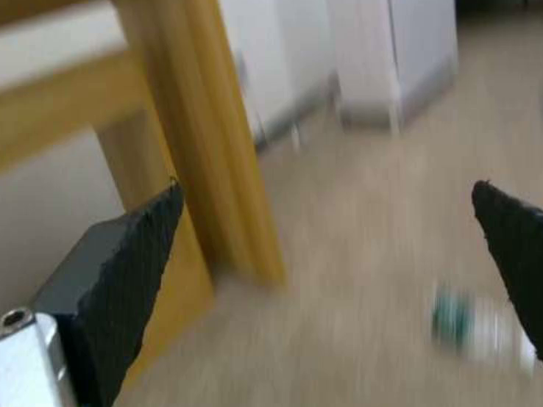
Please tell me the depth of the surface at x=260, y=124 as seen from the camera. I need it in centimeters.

158.2 centimeters

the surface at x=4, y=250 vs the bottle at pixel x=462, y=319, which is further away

The surface at x=4, y=250

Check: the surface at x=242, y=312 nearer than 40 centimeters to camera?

No

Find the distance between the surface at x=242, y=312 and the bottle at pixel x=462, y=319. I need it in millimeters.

456 millimeters

